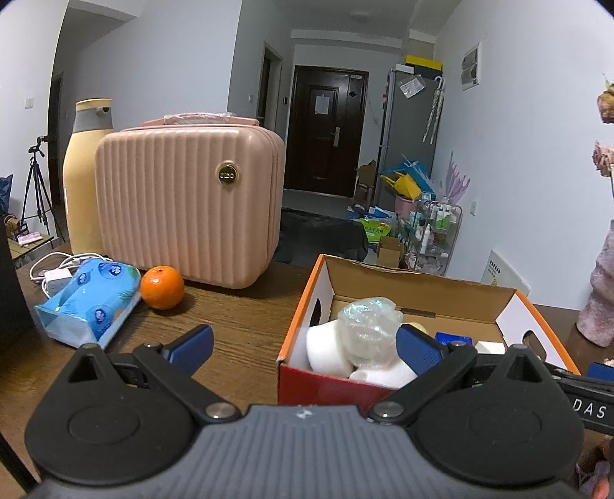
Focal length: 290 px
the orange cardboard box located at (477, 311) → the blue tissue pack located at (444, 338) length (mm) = 125
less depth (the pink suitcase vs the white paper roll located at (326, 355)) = white paper roll
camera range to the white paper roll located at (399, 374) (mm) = 237
